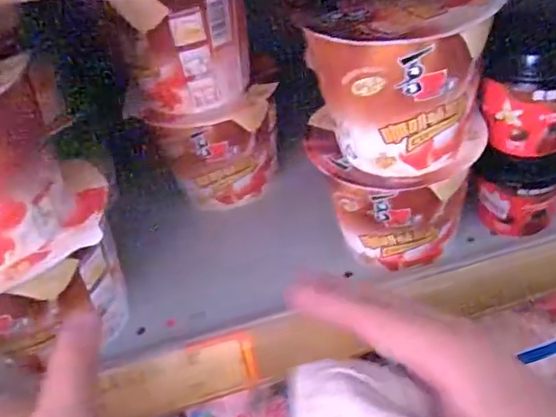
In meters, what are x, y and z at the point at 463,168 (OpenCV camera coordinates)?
(0.104, -0.022, 0.312)

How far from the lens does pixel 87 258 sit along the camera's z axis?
320 millimetres

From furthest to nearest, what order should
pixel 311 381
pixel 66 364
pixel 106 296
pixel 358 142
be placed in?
pixel 106 296
pixel 358 142
pixel 66 364
pixel 311 381

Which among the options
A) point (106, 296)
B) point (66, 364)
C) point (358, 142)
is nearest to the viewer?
point (66, 364)

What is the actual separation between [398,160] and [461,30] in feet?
0.249

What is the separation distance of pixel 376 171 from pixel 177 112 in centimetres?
14.7

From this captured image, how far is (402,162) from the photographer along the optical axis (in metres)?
0.292

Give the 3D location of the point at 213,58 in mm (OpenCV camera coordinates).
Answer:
(-39, -93, 360)

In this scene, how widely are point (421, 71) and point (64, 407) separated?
0.680 feet

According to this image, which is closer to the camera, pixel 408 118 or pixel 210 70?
pixel 408 118

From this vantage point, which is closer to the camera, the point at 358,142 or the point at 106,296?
the point at 358,142

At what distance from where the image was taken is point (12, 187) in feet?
0.923

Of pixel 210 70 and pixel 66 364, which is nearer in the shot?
pixel 66 364

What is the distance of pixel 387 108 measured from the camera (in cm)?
27.2

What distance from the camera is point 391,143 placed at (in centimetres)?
28.5

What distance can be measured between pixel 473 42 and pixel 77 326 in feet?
0.723

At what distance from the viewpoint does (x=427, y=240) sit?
334mm

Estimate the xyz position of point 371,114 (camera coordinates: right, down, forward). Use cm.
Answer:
(4.6, -4.6, 27.8)

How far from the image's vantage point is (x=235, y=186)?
1.394 ft

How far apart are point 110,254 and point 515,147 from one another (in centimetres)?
24.0

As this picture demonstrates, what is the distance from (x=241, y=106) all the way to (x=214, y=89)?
0.068 feet

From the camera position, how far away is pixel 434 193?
0.303 metres

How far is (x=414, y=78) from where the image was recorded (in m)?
0.252
